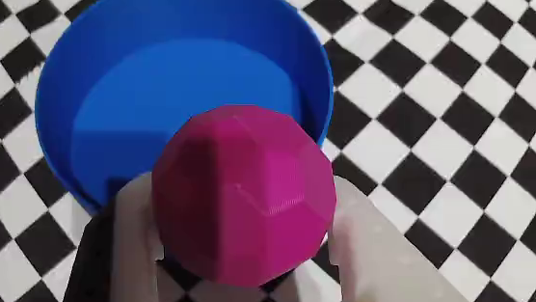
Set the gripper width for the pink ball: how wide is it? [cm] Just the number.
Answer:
3.6
